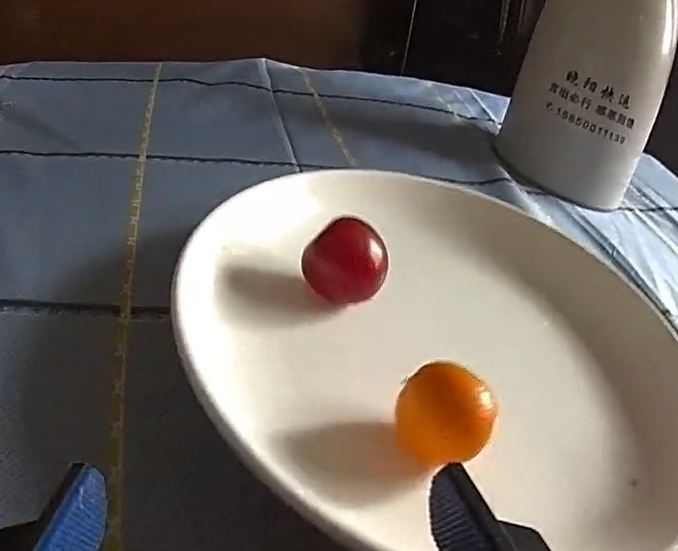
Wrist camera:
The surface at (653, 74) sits 43.2cm from the camera.
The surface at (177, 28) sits 104.0cm from the camera.
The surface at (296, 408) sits 21.3cm from the camera.
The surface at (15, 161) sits 33.7cm from the camera.
